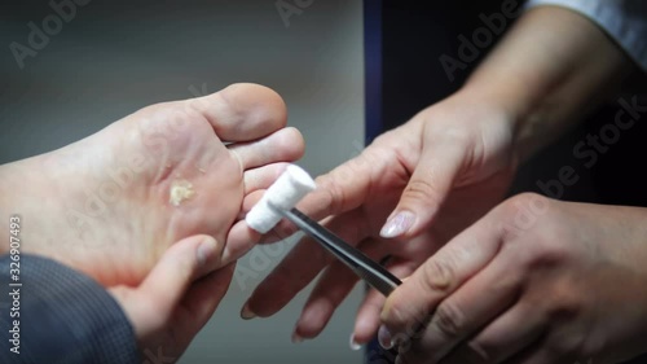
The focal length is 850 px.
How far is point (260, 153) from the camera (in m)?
0.465
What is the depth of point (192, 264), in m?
0.421
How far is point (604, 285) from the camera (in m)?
0.401
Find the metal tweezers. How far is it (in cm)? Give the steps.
Location: (346, 253)
Edge pixels: (281, 210), (395, 288)
Size in the image = √((395 − 281)² + (288 − 210)²) = 138 px
True size ≈ 6.8 cm
Distance from the camera = focal length × true size ÷ size in the image = 850 × 6.8 ÷ 138 = 41.9 cm
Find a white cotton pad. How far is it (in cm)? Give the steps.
Location: (280, 198)
Edge pixels: (251, 227), (306, 172)
Size in the image = √((306 − 251)² + (227 − 172)²) = 78 px
True size ≈ 3.8 cm
Distance from the camera = focal length × true size ÷ size in the image = 850 × 3.8 ÷ 78 = 41.4 cm
